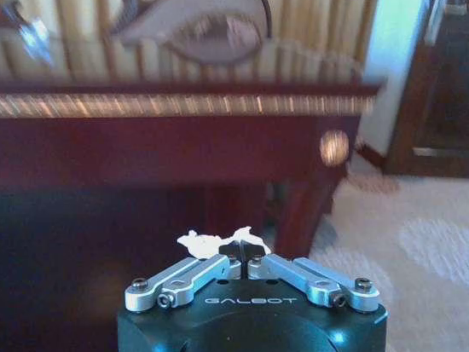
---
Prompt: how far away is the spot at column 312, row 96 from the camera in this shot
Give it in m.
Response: 0.44 metres

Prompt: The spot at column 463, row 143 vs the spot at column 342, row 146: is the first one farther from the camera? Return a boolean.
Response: true

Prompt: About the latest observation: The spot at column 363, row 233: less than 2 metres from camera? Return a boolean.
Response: true

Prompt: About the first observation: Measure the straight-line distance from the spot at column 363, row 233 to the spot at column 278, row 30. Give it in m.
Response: 1.64 metres

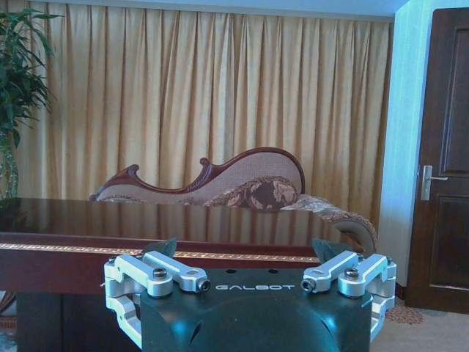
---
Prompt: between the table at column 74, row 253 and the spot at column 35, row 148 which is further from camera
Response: the spot at column 35, row 148

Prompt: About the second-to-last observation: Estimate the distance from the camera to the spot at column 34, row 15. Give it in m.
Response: 2.12 metres

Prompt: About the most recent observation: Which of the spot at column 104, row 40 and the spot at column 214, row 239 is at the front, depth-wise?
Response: the spot at column 214, row 239

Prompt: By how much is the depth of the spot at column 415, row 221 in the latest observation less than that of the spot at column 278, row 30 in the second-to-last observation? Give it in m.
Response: 0.47 metres

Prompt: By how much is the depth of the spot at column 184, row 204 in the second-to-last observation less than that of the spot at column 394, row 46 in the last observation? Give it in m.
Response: 1.38 metres

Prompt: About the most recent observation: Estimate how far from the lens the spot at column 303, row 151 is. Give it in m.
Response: 2.83 metres

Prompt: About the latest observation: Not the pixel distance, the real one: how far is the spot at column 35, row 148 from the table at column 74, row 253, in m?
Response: 2.58 metres

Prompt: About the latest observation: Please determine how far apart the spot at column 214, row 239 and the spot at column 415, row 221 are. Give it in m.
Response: 1.82 metres

